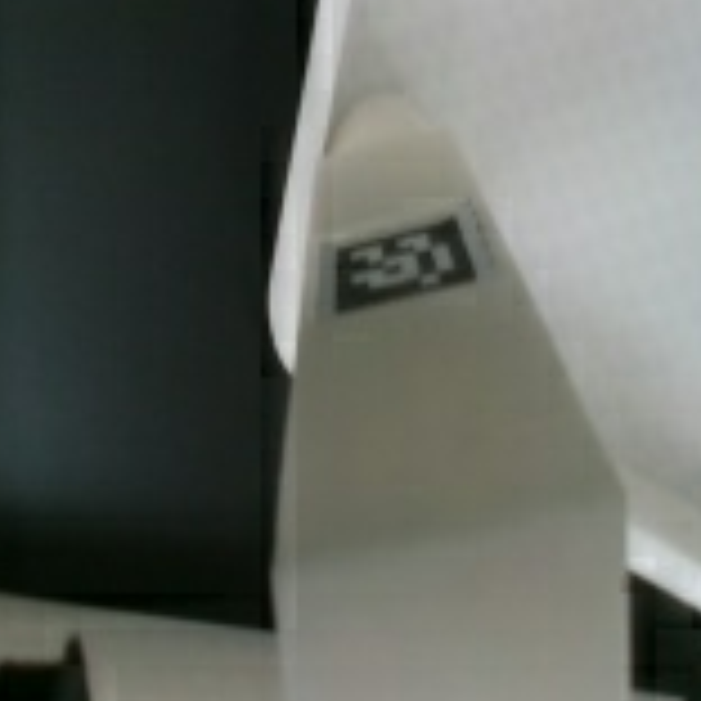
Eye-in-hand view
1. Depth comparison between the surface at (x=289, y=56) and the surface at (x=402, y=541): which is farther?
The surface at (x=289, y=56)
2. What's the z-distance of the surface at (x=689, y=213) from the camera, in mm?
192 mm
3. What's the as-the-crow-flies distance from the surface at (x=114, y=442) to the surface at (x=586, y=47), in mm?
144 mm
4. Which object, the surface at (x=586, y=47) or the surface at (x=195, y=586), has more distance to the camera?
The surface at (x=195, y=586)
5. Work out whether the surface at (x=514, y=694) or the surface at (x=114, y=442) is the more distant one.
The surface at (x=114, y=442)
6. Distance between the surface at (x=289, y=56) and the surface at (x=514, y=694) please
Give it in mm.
138 mm
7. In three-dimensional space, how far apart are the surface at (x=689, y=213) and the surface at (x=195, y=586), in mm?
152 mm
